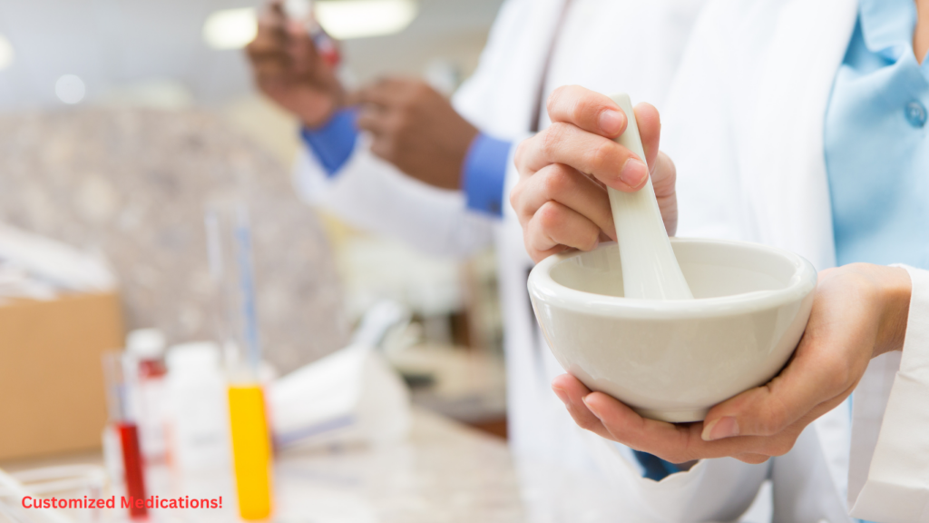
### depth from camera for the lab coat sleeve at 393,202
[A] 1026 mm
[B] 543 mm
[A]

